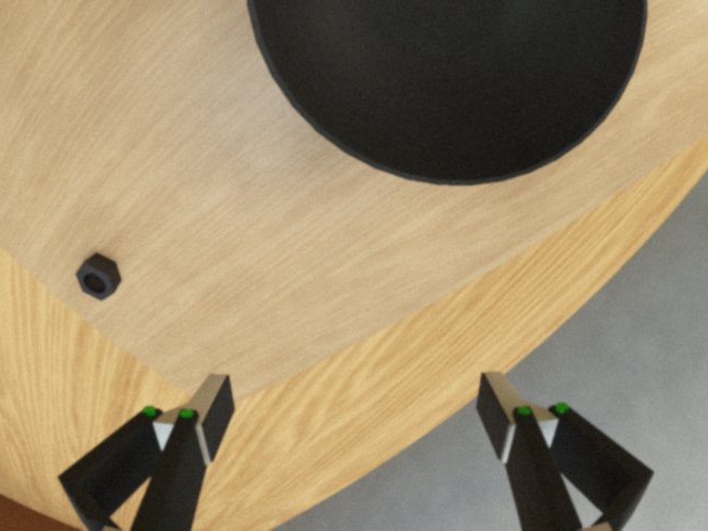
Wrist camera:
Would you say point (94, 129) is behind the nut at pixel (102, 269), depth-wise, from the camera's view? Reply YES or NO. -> NO
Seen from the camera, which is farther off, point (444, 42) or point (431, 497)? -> point (431, 497)
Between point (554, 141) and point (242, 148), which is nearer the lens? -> point (554, 141)
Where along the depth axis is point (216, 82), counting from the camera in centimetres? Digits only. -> 21.4
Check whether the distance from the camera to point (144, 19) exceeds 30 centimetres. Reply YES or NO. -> NO
